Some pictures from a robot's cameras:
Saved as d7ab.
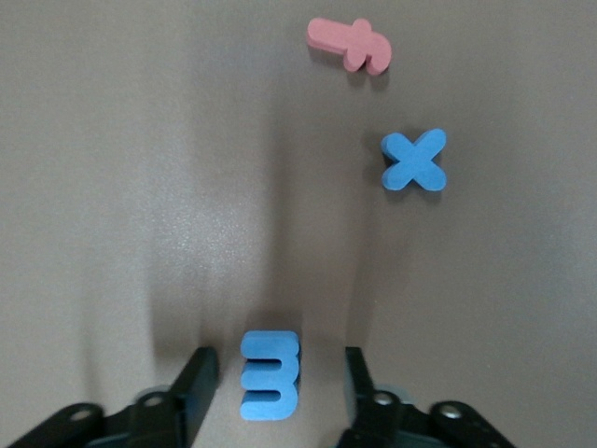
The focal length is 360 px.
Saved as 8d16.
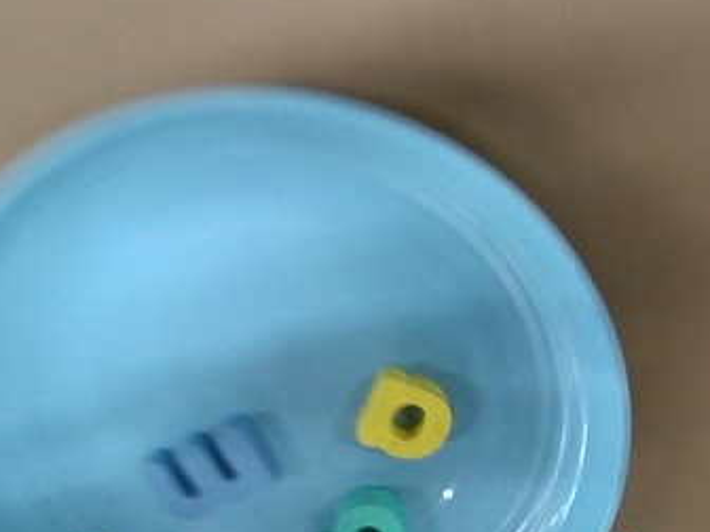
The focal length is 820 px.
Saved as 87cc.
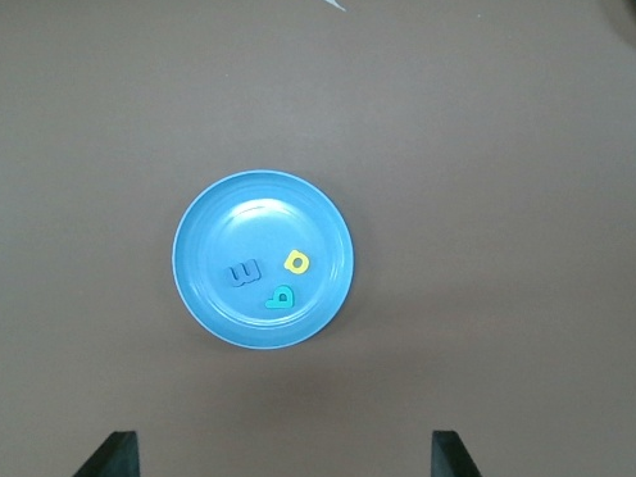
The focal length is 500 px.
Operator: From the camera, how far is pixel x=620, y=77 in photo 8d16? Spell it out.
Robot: eight inches
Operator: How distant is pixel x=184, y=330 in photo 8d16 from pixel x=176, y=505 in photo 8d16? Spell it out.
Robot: two inches
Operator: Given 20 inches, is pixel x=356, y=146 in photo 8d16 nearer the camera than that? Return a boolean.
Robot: true
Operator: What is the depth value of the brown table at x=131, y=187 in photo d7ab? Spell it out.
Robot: six inches
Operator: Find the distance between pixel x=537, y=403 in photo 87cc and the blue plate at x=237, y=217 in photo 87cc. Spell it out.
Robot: sixteen inches
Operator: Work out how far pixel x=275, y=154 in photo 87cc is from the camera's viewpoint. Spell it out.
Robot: twenty-two inches
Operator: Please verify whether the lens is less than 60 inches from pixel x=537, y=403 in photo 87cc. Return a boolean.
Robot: true
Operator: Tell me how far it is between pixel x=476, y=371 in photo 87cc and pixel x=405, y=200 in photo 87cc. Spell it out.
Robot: nine inches
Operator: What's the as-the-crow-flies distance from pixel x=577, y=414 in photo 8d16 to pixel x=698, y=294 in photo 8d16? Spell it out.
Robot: two inches
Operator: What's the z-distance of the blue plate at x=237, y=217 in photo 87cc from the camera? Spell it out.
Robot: twenty-two inches
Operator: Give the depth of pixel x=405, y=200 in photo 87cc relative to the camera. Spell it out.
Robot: twenty-two inches
